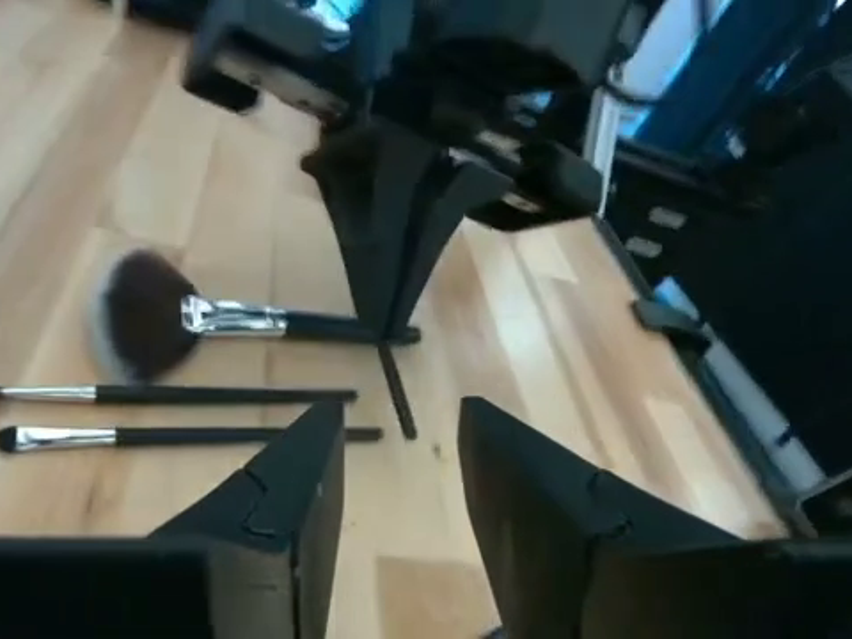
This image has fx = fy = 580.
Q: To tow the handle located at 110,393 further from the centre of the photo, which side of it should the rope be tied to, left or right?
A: left
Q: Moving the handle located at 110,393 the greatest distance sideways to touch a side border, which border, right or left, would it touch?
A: right
